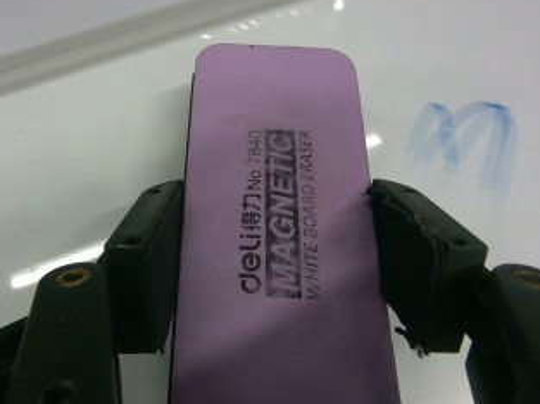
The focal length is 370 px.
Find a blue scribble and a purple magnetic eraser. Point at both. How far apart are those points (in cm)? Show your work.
Blue scribble: pixel (461, 126), depth ~ 14.3 cm
Purple magnetic eraser: pixel (283, 340), depth ~ 7.7 cm
Offset in the image plane ~ 9.5 cm
Depth offset = 14.3 - 7.7 = 6.6 cm
Distance = sqrt(offset in the image plane**2 + depth offset**2) = sqrt(9.5**2 + 6.6**2) = 11.6 cm
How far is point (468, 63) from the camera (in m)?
0.155
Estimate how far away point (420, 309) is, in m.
0.071
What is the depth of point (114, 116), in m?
0.138
